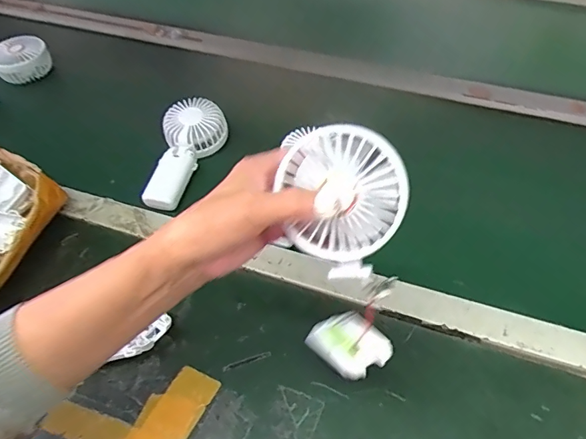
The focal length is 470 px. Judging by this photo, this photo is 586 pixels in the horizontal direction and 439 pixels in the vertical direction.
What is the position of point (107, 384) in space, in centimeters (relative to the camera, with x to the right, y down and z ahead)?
(-18.6, 16.7, 48.0)

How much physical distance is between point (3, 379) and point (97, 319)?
0.071 metres

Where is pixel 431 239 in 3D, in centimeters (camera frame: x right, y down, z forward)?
(16.6, 2.4, 56.6)

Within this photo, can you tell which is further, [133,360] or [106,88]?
[106,88]

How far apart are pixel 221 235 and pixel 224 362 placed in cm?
22.5

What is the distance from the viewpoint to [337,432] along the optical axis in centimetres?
44.1

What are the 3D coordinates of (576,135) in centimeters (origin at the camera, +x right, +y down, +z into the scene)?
(41.9, -12.4, 69.3)

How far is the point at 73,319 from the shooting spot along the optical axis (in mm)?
333

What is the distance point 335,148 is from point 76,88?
74.2 cm

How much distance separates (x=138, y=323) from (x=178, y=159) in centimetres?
34.7

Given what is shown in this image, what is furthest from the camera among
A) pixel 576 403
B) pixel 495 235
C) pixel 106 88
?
pixel 106 88

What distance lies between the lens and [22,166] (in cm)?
59.8

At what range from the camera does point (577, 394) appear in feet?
1.486

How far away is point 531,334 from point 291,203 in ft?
1.102

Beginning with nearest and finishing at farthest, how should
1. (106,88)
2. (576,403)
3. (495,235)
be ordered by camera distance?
(576,403), (495,235), (106,88)

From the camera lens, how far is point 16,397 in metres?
0.331

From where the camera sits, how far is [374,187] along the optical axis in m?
0.307

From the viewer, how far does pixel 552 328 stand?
491 mm

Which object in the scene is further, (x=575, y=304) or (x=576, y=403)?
(x=575, y=304)

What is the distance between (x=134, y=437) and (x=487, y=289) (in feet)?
1.418

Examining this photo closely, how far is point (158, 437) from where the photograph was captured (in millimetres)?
443

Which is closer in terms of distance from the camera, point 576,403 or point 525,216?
point 576,403

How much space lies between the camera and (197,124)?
0.661 metres
